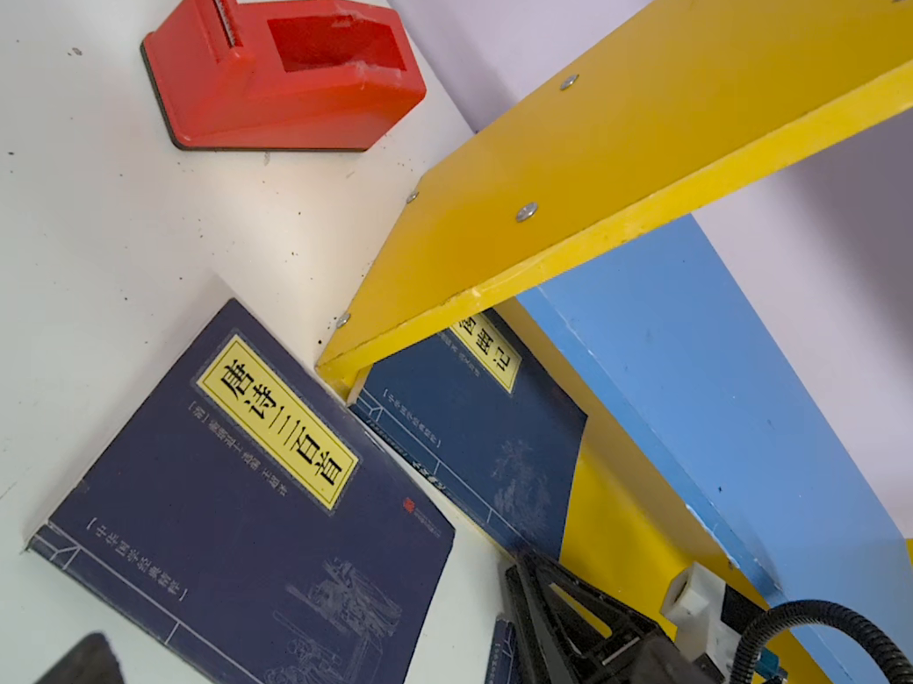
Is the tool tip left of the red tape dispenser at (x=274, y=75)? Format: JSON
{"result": false}

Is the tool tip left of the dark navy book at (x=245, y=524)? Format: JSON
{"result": false}

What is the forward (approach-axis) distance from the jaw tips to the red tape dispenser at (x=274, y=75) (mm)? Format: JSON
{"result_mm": 274}

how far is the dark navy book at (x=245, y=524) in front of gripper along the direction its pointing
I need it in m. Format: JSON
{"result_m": 0.150}

